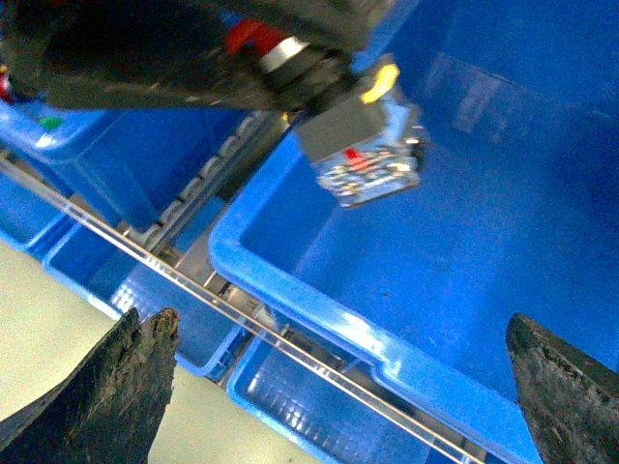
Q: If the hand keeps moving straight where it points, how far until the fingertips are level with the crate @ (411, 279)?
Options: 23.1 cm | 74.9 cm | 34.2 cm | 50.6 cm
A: 23.1 cm
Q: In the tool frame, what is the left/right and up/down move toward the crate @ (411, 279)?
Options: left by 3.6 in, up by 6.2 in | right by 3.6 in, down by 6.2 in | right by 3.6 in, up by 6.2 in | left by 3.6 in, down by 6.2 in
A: right by 3.6 in, down by 6.2 in
